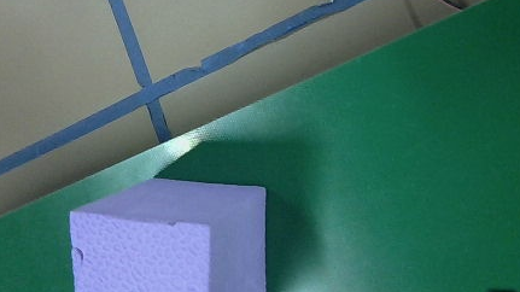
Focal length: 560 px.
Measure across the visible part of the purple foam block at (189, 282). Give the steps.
True size ≈ 8.1 cm
Edges: (73, 284), (264, 282)
Size in pixels = sqrt((264 - 73)^2 + (284 - 282)^2) = 191 px
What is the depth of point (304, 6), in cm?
31.9
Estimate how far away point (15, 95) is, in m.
0.398
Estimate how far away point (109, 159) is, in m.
0.371
